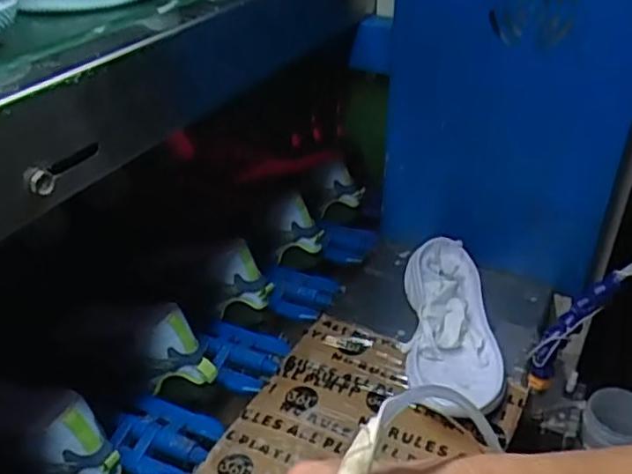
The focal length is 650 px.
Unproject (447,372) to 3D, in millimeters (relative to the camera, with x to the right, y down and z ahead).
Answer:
(140, 145, 696)

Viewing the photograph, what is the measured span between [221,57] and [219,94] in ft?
0.269

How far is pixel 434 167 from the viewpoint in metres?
1.149

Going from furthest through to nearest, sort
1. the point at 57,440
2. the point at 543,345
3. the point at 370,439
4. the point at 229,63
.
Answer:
the point at 229,63 > the point at 543,345 > the point at 57,440 > the point at 370,439

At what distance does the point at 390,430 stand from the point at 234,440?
0.509 ft

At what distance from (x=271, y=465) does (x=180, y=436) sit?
122mm

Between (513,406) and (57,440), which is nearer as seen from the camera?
(57,440)

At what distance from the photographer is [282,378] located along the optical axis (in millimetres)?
706

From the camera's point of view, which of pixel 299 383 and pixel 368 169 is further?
pixel 368 169

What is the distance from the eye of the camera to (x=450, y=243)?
842mm

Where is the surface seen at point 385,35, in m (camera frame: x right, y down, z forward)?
(0.090, -0.259, 0.836)

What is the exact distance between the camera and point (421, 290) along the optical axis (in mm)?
789

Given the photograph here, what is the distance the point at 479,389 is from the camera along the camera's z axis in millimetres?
672

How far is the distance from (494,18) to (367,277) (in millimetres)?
356

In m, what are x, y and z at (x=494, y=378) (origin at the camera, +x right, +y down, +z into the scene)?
(0.189, 0.150, 0.689)

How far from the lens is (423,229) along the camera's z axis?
132.2 cm

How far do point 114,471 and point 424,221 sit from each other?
0.836 meters

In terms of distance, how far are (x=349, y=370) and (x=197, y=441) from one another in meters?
0.178

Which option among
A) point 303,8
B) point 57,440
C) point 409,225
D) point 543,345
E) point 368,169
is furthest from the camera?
point 409,225

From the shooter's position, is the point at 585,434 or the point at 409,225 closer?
the point at 585,434

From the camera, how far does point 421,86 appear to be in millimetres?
991

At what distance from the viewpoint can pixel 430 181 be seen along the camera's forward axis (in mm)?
1182

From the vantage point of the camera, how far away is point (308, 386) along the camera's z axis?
0.694 metres
